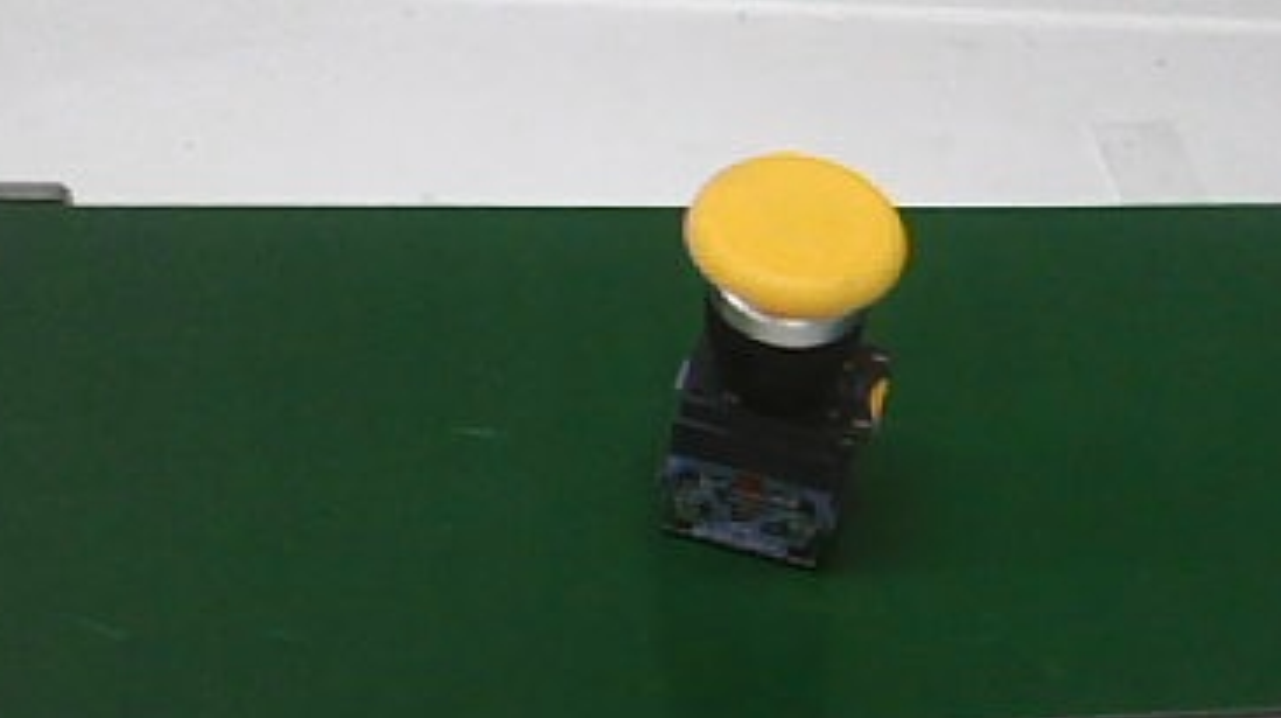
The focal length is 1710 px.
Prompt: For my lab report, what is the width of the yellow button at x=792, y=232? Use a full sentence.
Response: Side to side, the width of the yellow button at x=792, y=232 is about 3.6 cm.

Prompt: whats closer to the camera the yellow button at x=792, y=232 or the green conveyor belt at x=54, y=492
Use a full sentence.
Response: From the camera's viewpoint, the closer of the yellow button at x=792, y=232 and the green conveyor belt at x=54, y=492 is the yellow button.

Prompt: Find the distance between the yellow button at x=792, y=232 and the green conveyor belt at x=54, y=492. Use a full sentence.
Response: The Euclidean distance from the yellow button at x=792, y=232 to the green conveyor belt at x=54, y=492 measures 15.6 cm.

